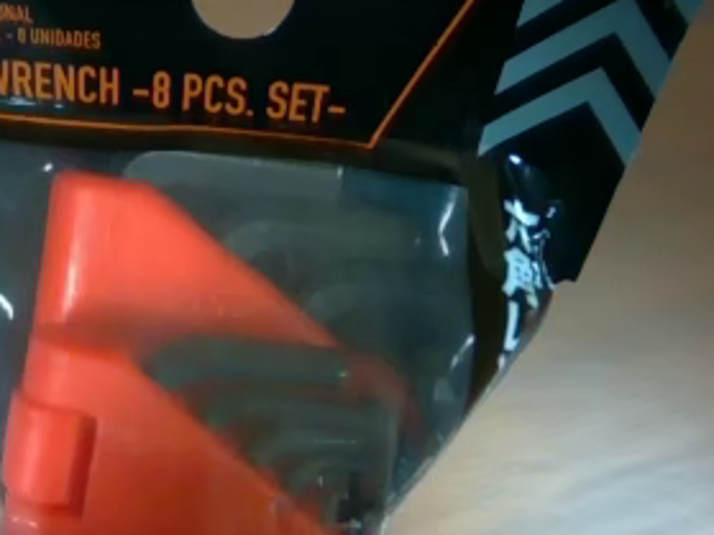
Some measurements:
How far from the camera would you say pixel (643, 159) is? About 29.6 cm.
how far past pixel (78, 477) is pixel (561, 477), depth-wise The gap is 23.7 cm.
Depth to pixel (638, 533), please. Its depth is about 32.0 cm.
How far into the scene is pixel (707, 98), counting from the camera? Close to 30.1 cm.
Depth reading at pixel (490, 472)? Close to 29.6 cm.
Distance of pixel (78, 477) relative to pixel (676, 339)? Close to 27.6 cm.
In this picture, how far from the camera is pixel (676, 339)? Around 31.2 cm.
